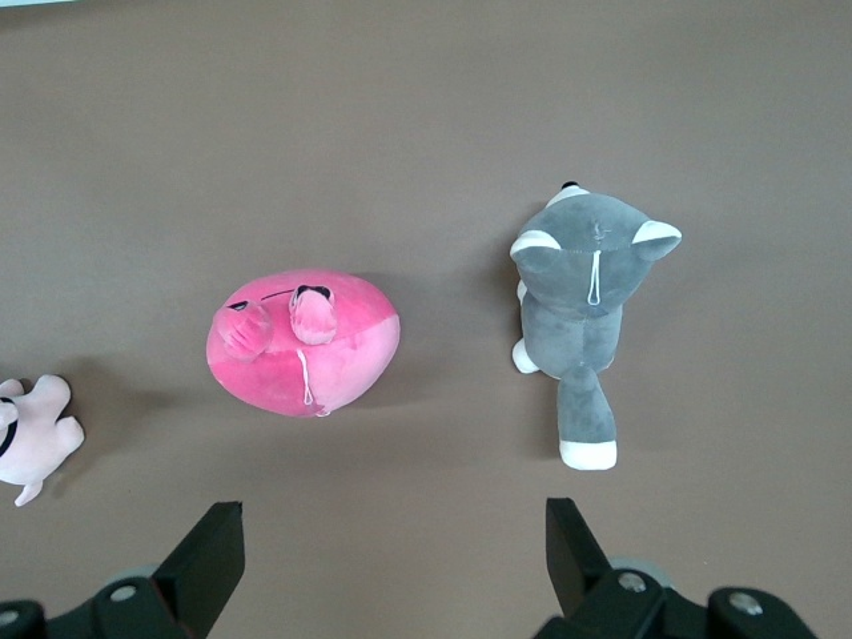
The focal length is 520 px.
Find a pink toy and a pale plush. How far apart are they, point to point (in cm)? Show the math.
Pink toy: pixel (305, 345), depth ~ 43.9 cm
Pale plush: pixel (33, 435), depth ~ 55.5 cm
Difference across the image ~ 34.1 cm
Depth difference = 55.5 - 43.9 = 11.6 cm
Distance = sqrt(difference across the image**2 + depth difference**2) = sqrt(34.1**2 + 11.6**2) = 36.0 cm
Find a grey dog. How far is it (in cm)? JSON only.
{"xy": [582, 321], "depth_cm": 47.8}
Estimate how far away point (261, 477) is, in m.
0.611
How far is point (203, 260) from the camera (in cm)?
60.0
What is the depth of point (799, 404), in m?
0.578
